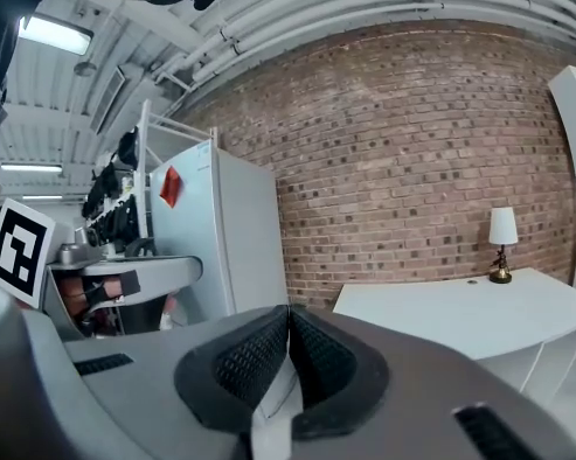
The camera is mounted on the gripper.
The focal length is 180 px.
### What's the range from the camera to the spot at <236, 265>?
I'd say 71.3 cm.

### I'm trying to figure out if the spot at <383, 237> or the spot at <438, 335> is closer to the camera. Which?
That would be the spot at <438, 335>.

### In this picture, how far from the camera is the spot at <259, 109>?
113.8 cm.

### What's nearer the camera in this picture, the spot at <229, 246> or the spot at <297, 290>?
The spot at <229, 246>, it seems.

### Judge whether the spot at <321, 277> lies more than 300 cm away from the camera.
no

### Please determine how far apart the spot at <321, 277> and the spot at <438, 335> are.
I get 71.9 cm.

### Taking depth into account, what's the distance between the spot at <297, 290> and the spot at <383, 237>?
approx 65.4 cm

